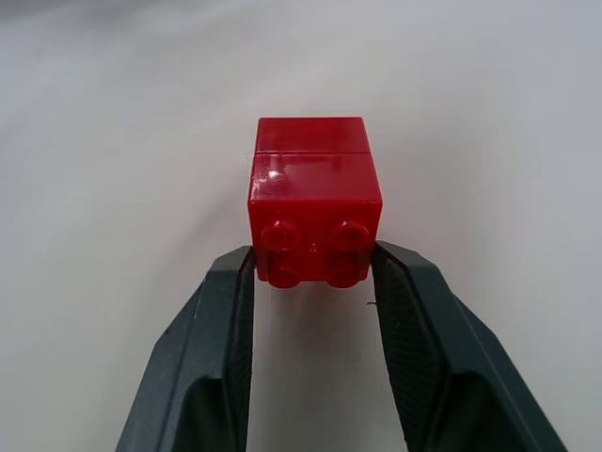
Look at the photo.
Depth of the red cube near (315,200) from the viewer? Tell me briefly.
About 3 in.
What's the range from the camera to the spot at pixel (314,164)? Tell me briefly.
Estimated at 4 in.
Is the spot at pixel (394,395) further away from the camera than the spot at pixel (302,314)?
nope
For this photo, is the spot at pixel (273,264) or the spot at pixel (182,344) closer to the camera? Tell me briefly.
Closer: the spot at pixel (182,344)
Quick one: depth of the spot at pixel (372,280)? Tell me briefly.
Around 4 in.
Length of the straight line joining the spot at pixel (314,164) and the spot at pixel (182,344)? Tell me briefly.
About 2 in, straight-line.
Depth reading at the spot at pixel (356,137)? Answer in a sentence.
The camera is 4 in from the spot at pixel (356,137).
